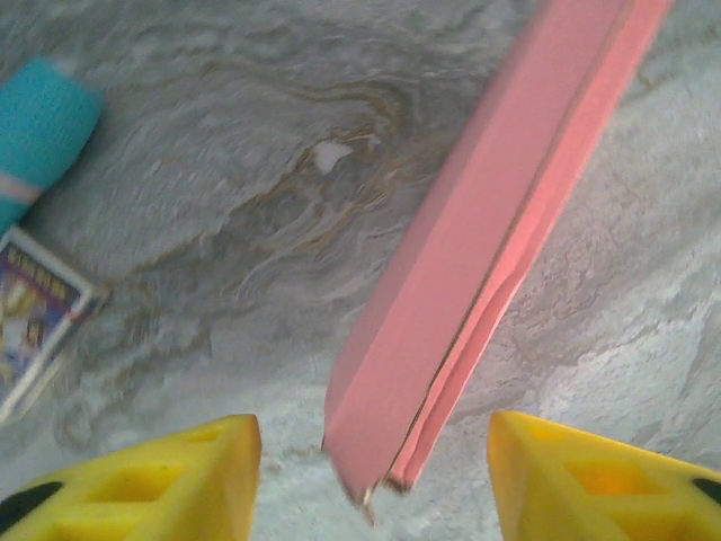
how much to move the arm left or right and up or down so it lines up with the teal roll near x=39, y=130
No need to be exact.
172 mm left / 40 mm up
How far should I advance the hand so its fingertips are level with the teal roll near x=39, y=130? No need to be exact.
164 mm
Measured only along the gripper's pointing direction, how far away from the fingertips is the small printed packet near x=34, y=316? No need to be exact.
132 mm
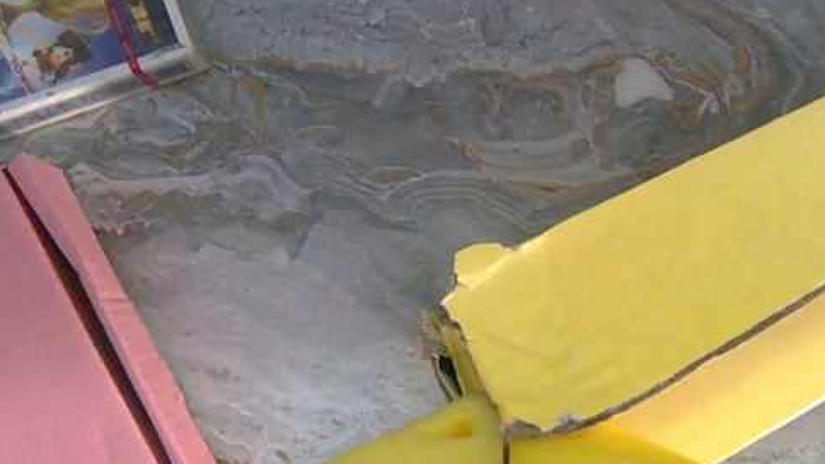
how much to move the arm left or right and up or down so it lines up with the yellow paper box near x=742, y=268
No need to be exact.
34 mm right / 20 mm up
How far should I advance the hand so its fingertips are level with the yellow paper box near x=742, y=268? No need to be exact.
11 mm
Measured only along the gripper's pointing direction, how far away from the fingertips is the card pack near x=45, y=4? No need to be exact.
135 mm
